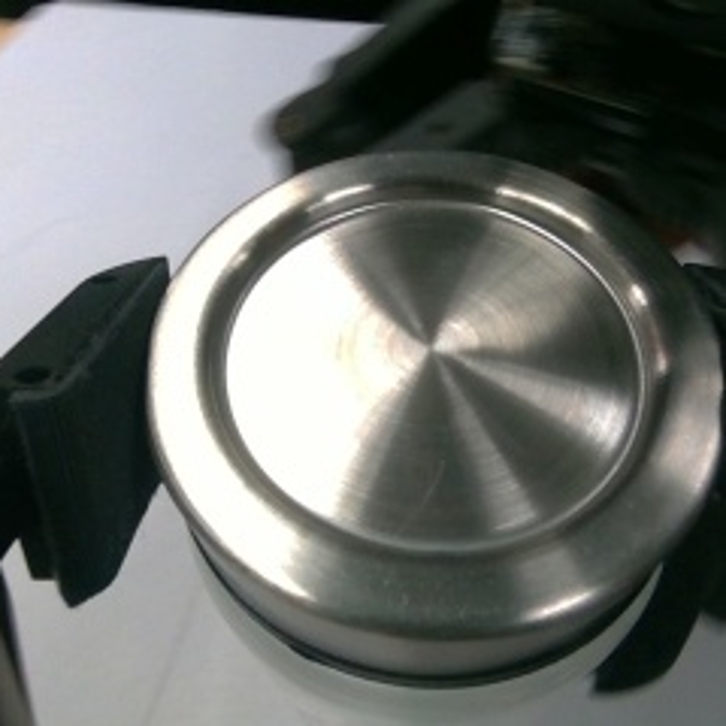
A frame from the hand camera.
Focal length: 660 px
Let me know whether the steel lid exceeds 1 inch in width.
Yes.

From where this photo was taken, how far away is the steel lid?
3.2 inches.

